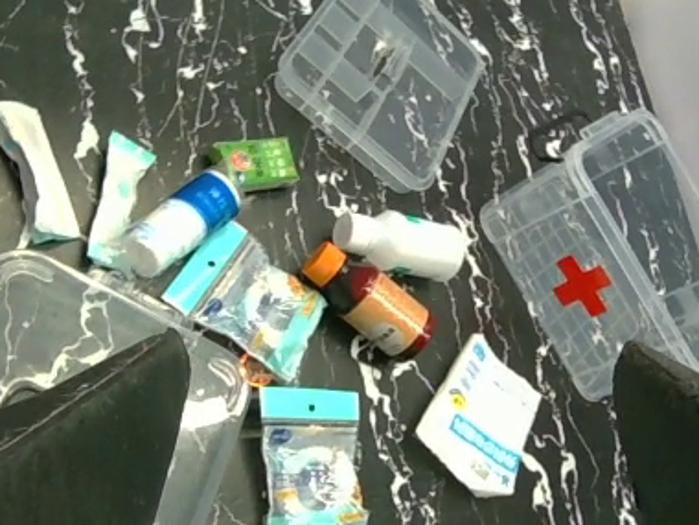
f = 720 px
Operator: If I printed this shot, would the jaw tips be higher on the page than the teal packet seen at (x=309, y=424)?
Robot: yes
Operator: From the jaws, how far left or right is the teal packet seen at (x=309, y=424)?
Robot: 6.0 cm to the left
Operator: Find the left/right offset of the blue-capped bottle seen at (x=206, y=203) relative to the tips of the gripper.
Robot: 12.4 cm to the left
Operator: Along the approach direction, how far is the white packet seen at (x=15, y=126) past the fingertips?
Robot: 24.3 cm
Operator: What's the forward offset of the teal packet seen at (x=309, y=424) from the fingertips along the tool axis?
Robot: 13.4 cm
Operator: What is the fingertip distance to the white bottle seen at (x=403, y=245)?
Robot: 38.5 cm
